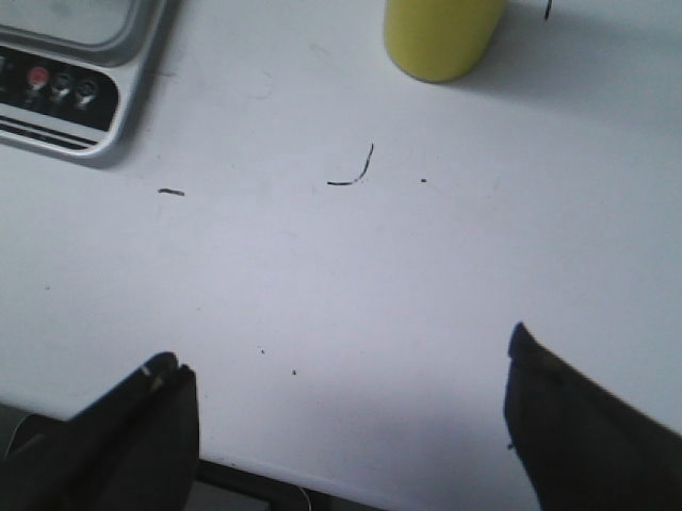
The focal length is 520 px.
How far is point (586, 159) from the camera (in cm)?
31.1
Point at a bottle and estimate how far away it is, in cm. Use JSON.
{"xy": [437, 39], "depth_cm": 27.5}
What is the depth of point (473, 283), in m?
0.30
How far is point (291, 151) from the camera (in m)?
0.31
